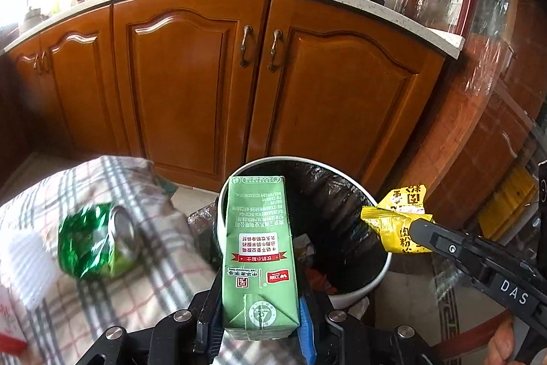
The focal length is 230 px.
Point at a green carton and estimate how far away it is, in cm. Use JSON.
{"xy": [260, 285], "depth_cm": 9.4}
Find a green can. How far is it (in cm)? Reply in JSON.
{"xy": [99, 241], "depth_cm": 18.3}
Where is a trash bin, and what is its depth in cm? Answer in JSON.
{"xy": [325, 202], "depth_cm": 33.6}
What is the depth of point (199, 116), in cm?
63.4
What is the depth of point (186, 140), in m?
0.71
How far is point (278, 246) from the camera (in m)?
0.11
